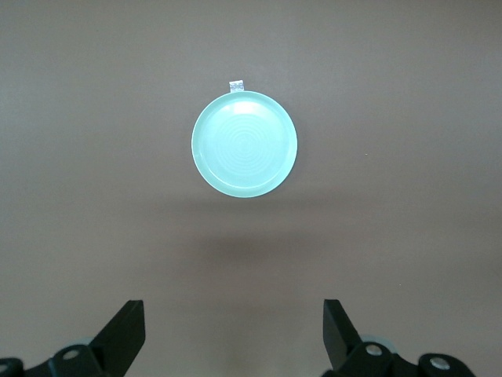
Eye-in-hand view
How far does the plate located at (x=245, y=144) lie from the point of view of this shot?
About 54.5 cm.
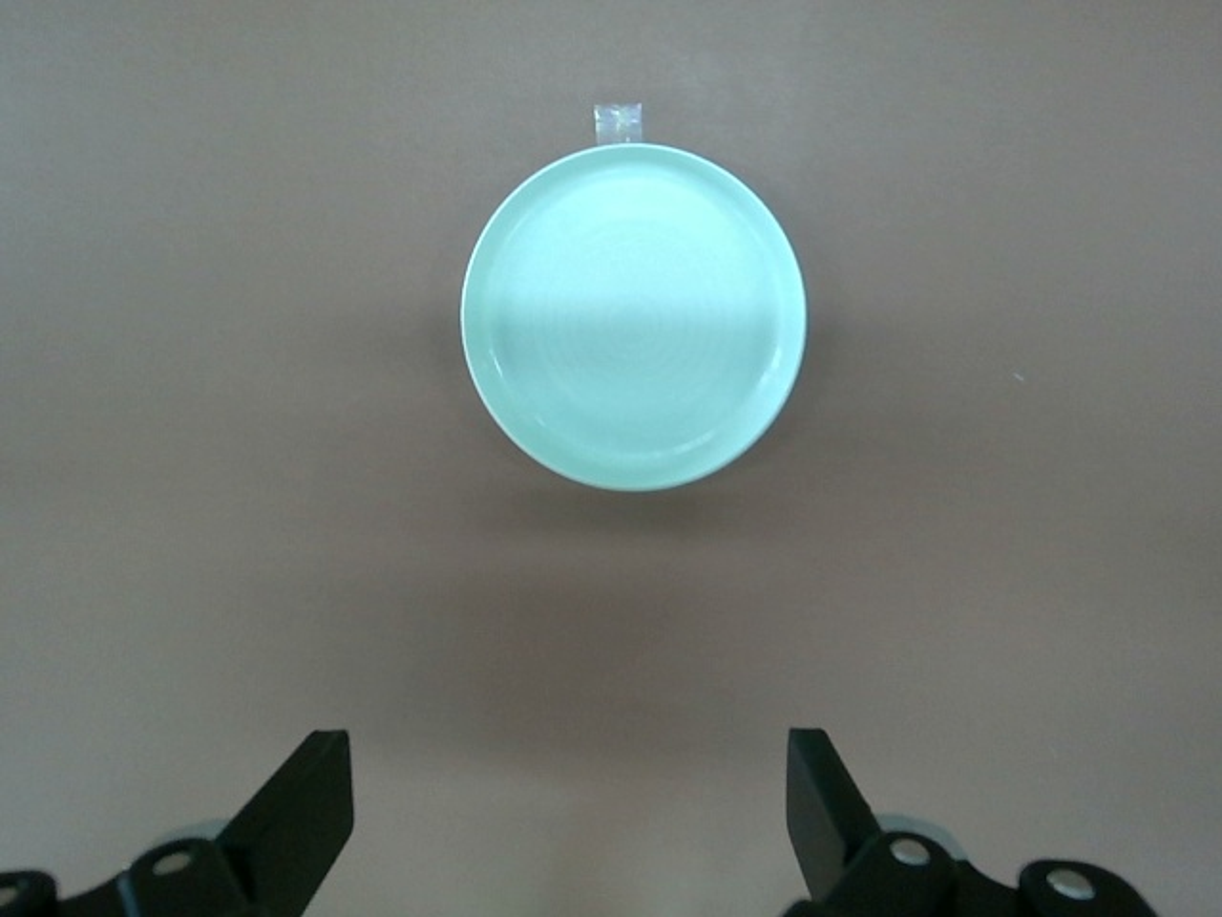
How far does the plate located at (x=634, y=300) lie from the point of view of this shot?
About 40.7 cm.
